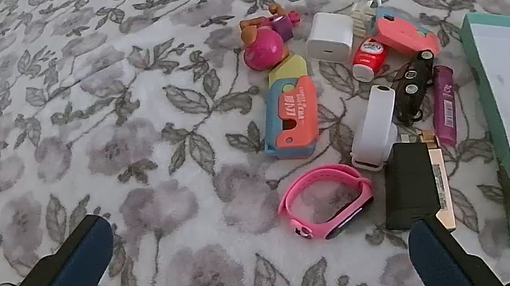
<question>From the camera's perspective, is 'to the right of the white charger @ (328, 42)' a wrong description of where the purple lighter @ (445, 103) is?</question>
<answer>No</answer>
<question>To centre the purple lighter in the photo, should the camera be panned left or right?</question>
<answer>Right</answer>
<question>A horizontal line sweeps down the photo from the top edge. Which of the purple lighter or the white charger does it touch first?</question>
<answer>The white charger</answer>
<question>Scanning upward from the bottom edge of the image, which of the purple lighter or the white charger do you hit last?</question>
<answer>The white charger</answer>
